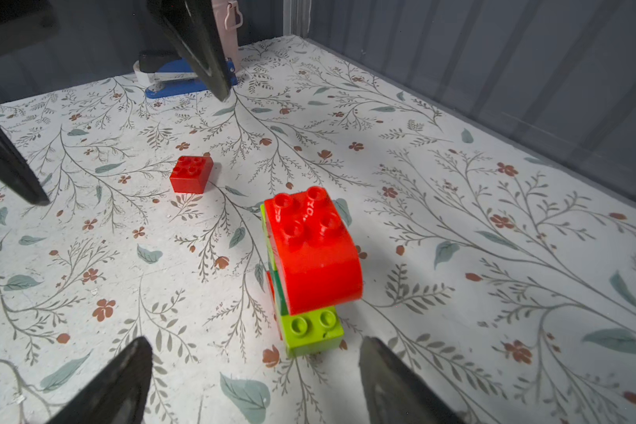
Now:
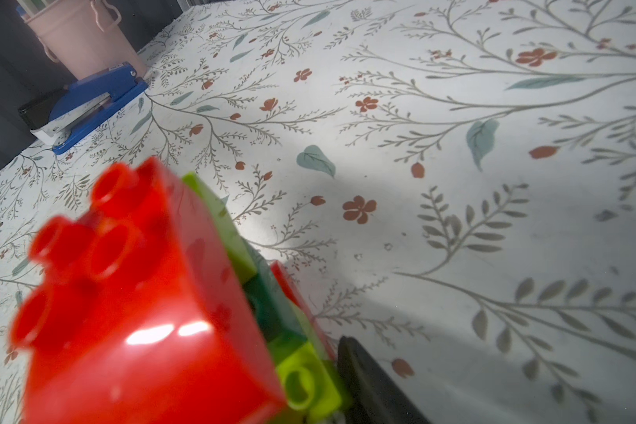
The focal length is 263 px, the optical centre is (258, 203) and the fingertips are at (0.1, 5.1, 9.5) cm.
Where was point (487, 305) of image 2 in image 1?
[400, 336]
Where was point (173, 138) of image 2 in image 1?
[246, 137]
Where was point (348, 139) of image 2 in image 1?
[367, 208]
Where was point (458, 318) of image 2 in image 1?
[384, 335]
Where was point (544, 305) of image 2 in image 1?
[428, 349]
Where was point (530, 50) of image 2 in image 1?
[501, 216]
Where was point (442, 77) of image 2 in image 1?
[443, 202]
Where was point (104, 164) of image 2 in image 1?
[185, 128]
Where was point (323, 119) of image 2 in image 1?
[357, 185]
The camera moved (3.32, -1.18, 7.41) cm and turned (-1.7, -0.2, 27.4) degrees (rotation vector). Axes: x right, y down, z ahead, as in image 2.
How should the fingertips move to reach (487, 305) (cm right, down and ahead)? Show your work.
In image 1: (400, 336)
Lens distortion: small, but non-square pixels can throw off triangulation
Depth by eye: about 9.9 cm
Right of the camera: about 8.7 cm
Down from the camera: about 3.6 cm
Offset = (right, down, depth) - fingertips = (8.7, 3.6, 9.9) - (0.1, 5.1, 9.5) = (8.6, -1.5, 0.4) cm
Between the fingers? no
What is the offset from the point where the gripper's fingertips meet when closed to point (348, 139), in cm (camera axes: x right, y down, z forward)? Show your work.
In image 1: (367, 208)
Lens distortion: small, but non-square pixels can throw off triangulation
Depth by eye: about 17.1 cm
Right of the camera: about 5.9 cm
Down from the camera: about -3.8 cm
Offset = (right, down, depth) - fingertips = (5.9, -3.8, 17.1) - (0.1, 5.1, 9.5) = (5.8, -8.9, 7.6) cm
Between the fingers? no
